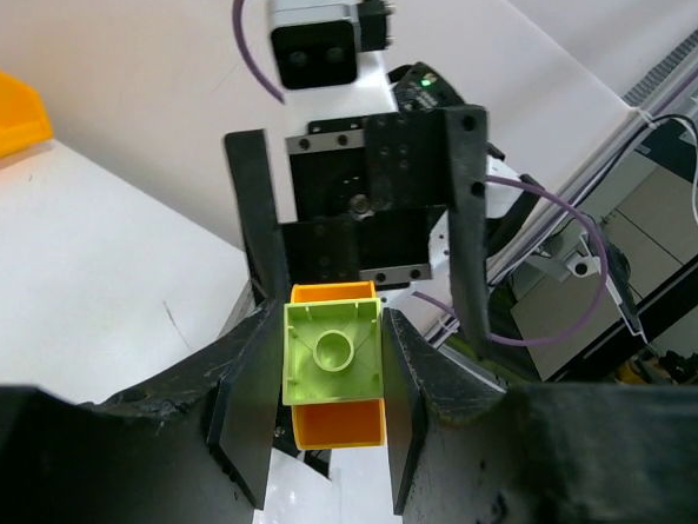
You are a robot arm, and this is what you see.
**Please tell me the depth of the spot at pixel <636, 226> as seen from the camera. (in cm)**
345.6

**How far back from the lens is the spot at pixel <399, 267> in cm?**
26.5

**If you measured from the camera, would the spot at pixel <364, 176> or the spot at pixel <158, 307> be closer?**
spot at pixel <364, 176>

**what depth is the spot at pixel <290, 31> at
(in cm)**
21.0

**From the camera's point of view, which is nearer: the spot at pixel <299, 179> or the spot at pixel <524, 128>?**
spot at pixel <299, 179>

